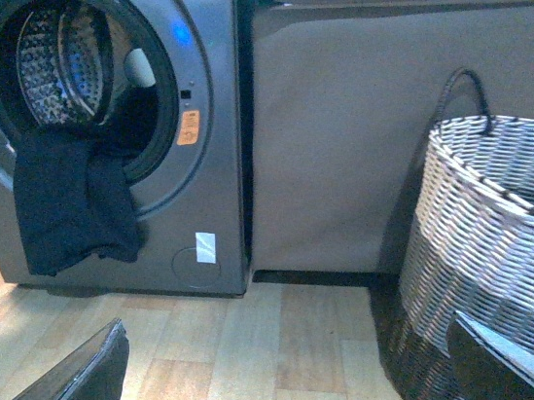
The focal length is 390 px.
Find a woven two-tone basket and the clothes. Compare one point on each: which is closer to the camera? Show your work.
Woven two-tone basket: pixel (484, 253), depth ≈ 48.5 cm
Clothes: pixel (71, 204), depth ≈ 75.7 cm
Compare the depths: 48.5 < 75.7
Answer: woven two-tone basket
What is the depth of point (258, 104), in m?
0.674
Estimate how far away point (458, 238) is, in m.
0.519
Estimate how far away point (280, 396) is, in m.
0.702
